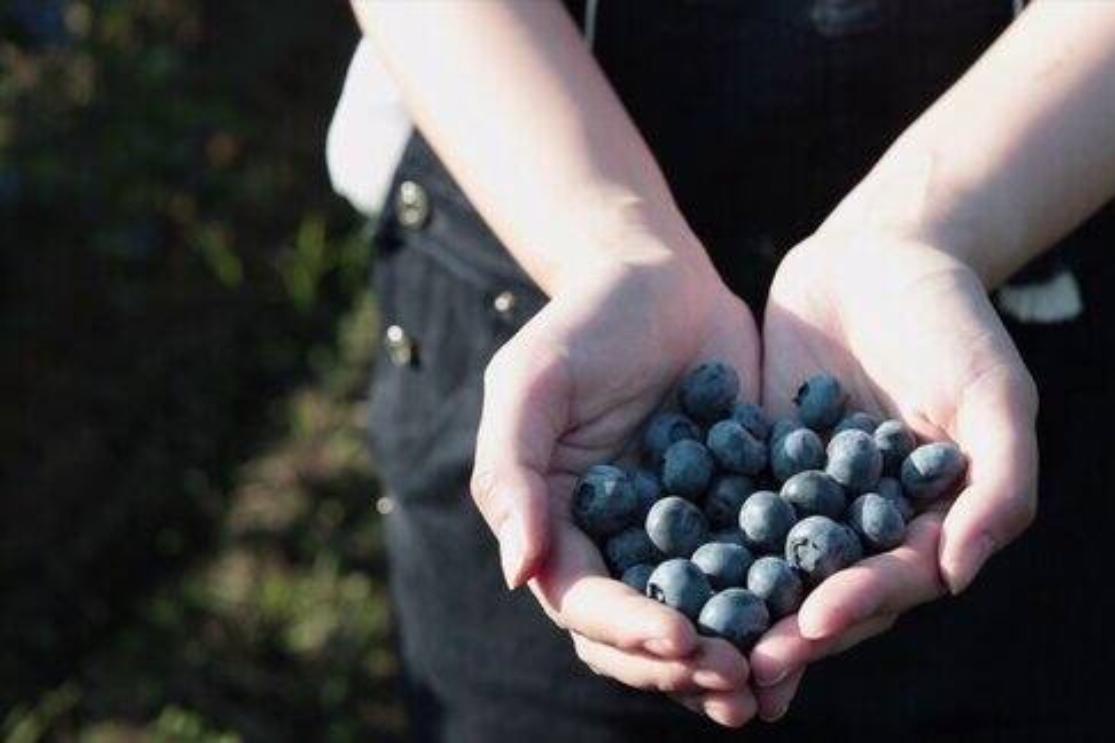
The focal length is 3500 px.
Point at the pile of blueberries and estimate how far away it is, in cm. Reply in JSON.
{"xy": [758, 501], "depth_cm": 89.0}
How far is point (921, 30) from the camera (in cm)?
96.0
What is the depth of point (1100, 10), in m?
0.94
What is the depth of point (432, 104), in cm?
94.9
